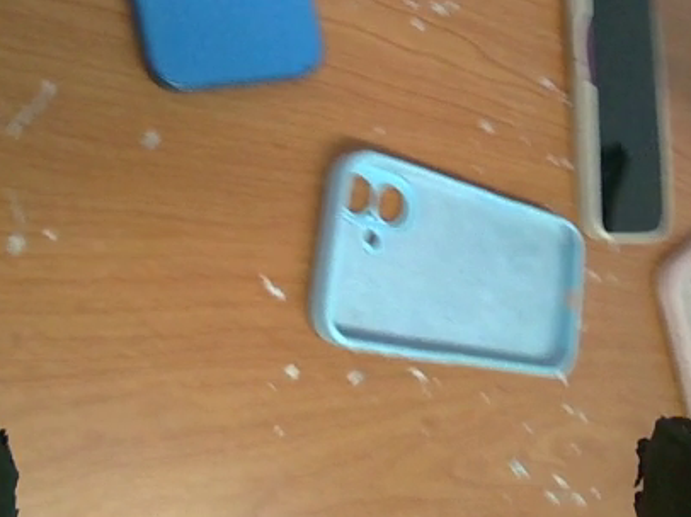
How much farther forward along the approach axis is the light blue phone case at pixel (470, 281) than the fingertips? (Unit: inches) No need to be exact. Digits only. 7
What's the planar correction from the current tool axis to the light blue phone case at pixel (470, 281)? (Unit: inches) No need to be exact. 3 right, then 3 down
